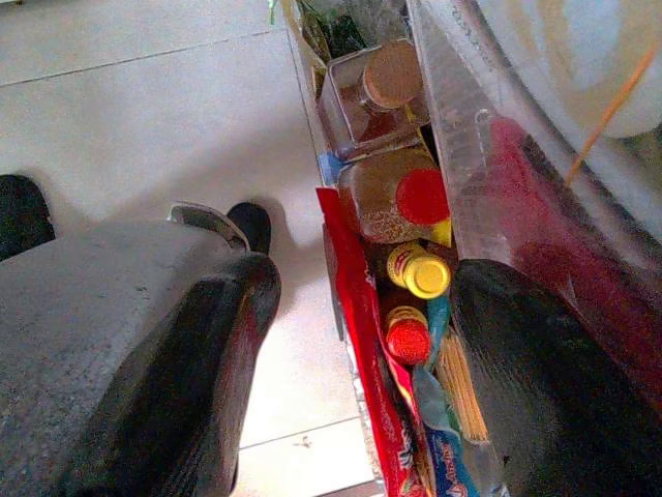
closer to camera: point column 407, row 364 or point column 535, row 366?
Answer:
Pretty sure it's point column 535, row 366.
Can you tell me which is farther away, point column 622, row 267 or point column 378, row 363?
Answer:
Point column 378, row 363 is further.
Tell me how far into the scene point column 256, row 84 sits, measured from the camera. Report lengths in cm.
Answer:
The depth is 59.1 cm.
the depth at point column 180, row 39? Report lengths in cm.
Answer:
57.7 cm or so.
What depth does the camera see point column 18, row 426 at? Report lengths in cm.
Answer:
The depth is 7.8 cm.
